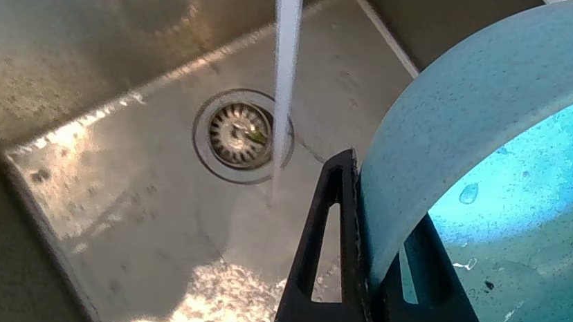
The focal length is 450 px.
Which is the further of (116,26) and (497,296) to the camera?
(116,26)

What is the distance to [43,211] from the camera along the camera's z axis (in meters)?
0.46

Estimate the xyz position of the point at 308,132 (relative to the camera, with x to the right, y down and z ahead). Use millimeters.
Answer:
(27, -33, 528)

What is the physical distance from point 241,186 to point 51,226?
7.59 inches

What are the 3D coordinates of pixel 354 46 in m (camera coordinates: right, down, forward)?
(0.086, -0.143, 0.569)

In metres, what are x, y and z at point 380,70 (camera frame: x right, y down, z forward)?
(0.119, -0.113, 0.563)

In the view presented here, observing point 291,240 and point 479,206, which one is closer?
point 479,206

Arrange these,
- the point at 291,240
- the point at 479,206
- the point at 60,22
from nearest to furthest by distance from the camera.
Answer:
1. the point at 479,206
2. the point at 60,22
3. the point at 291,240

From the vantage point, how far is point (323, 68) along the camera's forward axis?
0.56 metres

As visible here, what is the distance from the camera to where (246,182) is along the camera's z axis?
50.2 cm

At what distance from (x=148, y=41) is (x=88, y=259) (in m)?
0.22

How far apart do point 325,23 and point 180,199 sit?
279 millimetres

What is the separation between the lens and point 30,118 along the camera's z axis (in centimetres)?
44.7

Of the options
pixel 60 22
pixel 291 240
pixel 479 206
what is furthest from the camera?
pixel 291 240

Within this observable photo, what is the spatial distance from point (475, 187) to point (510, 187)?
0.047 feet

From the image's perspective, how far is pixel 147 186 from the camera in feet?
1.58

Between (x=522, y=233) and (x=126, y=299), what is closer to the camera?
(x=522, y=233)

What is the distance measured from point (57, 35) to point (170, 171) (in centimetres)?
16.9

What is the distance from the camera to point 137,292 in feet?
1.48

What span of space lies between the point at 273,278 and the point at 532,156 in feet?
1.19

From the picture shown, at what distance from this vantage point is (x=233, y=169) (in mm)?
502

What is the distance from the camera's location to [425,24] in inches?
20.17

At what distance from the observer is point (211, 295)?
462 mm
